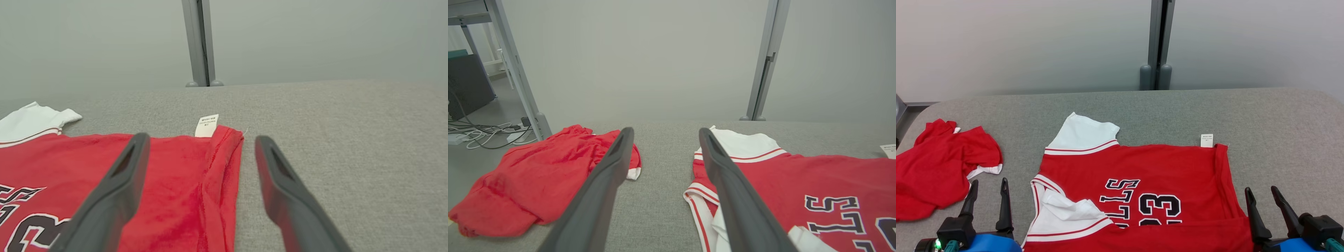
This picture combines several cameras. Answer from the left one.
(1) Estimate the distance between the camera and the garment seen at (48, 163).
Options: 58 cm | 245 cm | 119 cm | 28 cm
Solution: 28 cm
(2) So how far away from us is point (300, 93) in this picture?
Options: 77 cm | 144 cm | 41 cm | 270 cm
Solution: 41 cm
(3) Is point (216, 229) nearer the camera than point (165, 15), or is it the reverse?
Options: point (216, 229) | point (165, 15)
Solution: point (216, 229)
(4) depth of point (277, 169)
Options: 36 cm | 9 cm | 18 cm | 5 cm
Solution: 9 cm
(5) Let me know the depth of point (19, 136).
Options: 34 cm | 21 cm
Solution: 34 cm
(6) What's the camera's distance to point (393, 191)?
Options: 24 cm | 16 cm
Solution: 24 cm
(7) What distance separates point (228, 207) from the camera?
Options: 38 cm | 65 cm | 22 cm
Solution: 22 cm
